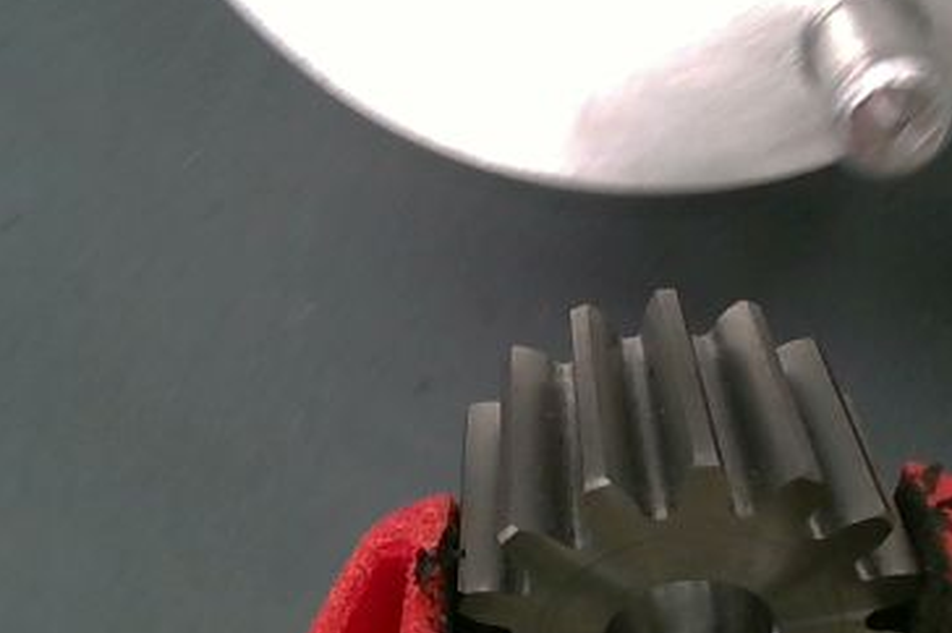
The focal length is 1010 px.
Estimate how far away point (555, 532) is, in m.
0.082
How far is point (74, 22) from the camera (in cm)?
14.5
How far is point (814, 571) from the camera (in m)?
0.084
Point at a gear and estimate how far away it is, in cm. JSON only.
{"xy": [689, 555], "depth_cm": 8.3}
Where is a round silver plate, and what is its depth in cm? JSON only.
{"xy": [561, 22], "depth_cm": 13.4}
